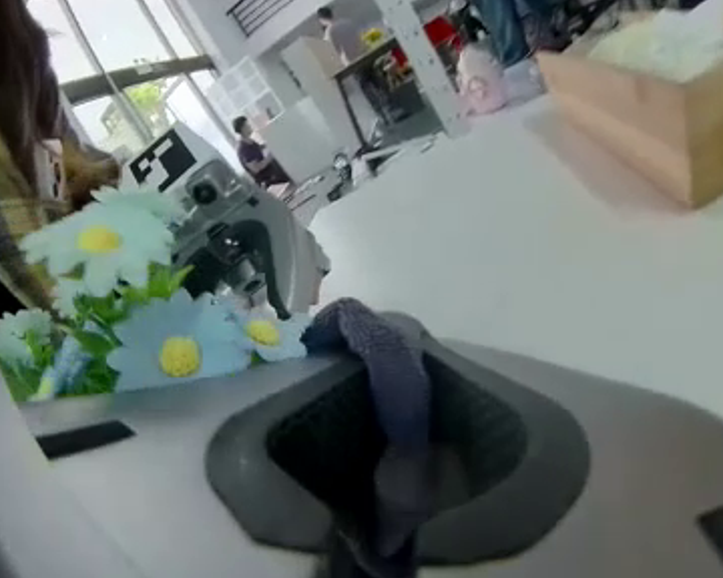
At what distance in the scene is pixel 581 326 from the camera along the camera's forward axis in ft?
0.454

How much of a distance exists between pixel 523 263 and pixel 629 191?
9.4 centimetres

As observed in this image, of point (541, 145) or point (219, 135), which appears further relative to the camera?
point (219, 135)

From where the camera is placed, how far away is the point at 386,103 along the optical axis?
2822 mm

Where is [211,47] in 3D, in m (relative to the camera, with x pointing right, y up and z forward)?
(-3.291, 4.603, 4.645)

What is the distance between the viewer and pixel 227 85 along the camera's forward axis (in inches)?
165.03

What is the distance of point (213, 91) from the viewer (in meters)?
4.329

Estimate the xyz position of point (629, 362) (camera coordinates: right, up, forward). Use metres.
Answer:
(0.118, -0.042, 0.112)

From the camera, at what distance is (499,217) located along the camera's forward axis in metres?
0.235

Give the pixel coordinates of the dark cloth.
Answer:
(390, 388)

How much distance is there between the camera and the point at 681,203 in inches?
4.72

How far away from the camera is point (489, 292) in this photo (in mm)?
195

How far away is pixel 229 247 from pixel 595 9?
3.457 ft

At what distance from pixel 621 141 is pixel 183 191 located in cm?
34.3

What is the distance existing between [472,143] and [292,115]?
3.024m

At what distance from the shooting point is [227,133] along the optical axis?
16.495 ft

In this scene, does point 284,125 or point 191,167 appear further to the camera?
point 284,125

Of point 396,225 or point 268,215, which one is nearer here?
point 268,215
